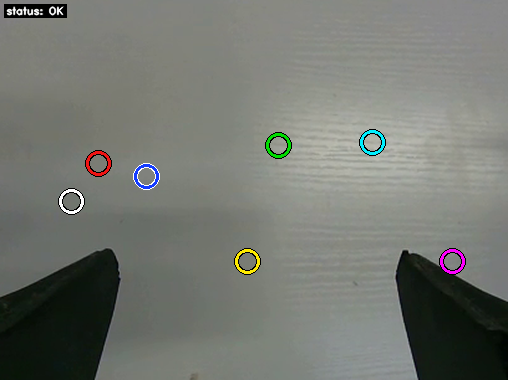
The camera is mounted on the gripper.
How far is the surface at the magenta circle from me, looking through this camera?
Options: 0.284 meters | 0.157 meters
0.284 meters

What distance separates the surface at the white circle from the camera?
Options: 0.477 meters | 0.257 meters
0.257 meters

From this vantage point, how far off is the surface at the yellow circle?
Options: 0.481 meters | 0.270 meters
0.270 meters

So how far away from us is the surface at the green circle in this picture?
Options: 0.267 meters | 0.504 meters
0.267 meters

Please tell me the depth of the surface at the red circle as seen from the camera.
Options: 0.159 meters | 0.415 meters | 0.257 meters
0.257 meters

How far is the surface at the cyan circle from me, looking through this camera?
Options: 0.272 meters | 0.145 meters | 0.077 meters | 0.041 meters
0.272 meters

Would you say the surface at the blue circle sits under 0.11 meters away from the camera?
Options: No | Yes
No

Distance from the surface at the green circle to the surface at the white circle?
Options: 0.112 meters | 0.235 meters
0.112 meters

